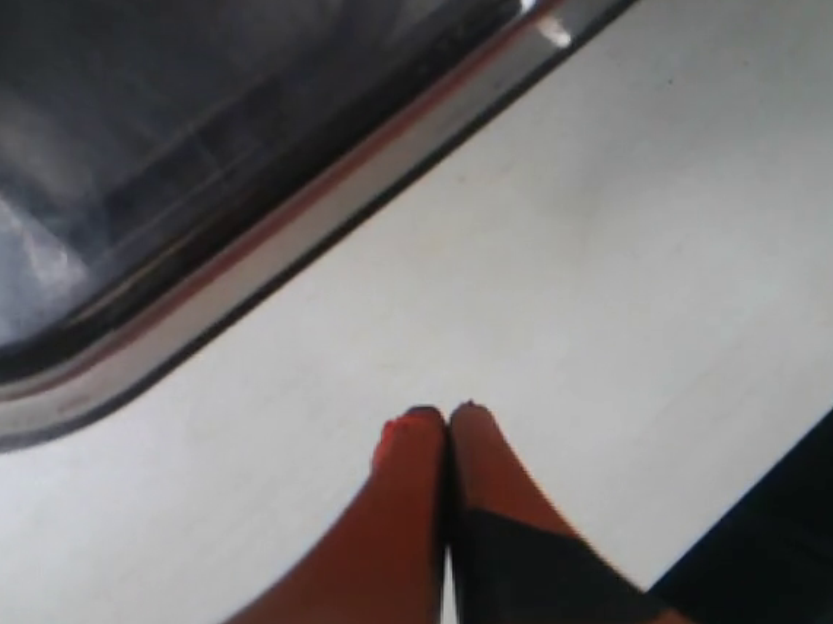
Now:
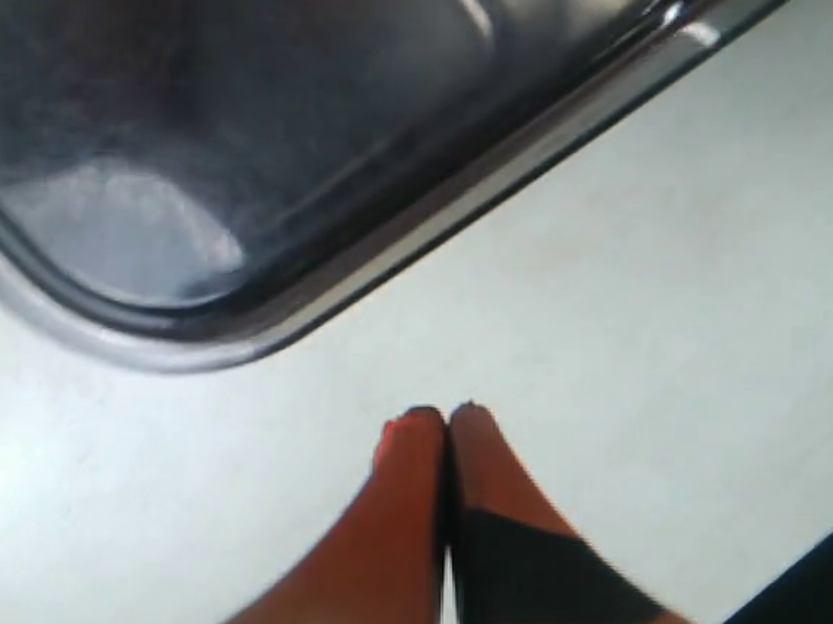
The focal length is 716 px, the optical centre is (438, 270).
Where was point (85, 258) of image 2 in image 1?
out of view
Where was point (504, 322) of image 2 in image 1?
[363, 322]
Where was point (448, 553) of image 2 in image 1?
on the gripper
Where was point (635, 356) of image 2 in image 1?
[509, 353]
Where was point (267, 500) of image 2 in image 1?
[88, 542]
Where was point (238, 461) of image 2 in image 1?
[48, 499]
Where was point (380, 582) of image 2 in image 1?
on the gripper
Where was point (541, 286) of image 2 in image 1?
[404, 280]
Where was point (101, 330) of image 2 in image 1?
out of view
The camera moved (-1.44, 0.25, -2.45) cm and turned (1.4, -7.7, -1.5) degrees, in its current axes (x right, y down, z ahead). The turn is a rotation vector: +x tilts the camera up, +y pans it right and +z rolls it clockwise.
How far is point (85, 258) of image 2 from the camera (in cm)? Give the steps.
Same point in image 1: out of view, so can't triangulate
Estimated depth ≈ 20.6 cm
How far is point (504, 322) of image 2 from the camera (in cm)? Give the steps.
Same point in image 1: (363, 322)
Lens distortion: small
Corrected for the turn = (363, 322) rotated by (-1.4, 7.7, 1.5) degrees = (458, 339)
Parallax in x = 458 - 504 = -46 px
Pixels from centre = 458 - 438 = 20 px
Depth = (focal length × move right - pixels from centre × move ahead) / parallax = (716 × (-1.44) - 20 × (-2.45)) / (-46) = (-1031.04 - (-49)) / (-46) = -982.04 / (-46) = 21.3 cm
